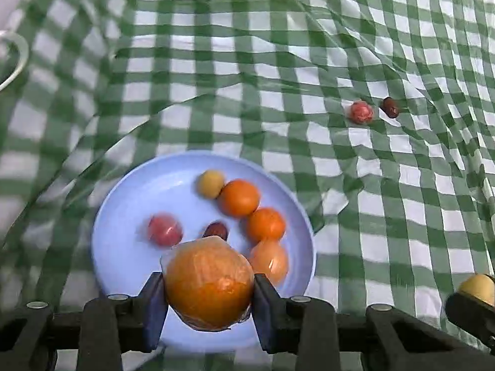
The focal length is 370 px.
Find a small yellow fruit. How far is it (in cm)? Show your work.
Pixel: (210, 182)
Endpoints: (202, 196), (217, 170)
Size in the image = sqrt((217 - 202)^2 + (196 - 170)^2) = 30 px
Actual size ≈ 2.9 cm
Distance = focal length * actual size / size in the image = 370 * 2.9 / 30 = 35.8 cm
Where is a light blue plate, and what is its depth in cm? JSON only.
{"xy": [126, 208], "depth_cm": 34.1}
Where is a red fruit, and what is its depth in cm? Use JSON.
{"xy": [361, 113], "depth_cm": 46.7}
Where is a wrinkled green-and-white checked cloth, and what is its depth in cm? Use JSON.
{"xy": [372, 9], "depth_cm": 54.3}
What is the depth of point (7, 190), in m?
0.248
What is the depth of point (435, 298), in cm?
32.9
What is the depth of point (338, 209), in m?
0.382
